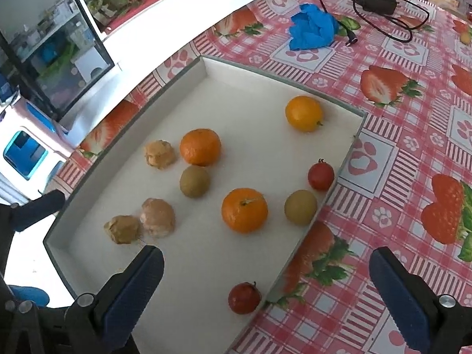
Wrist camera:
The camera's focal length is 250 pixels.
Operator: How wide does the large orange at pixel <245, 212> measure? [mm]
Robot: 36 mm
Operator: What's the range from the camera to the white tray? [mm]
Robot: 166 mm
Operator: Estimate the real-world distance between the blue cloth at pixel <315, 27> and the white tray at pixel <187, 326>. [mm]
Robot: 413 mm
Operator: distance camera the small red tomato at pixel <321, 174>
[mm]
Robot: 201 mm
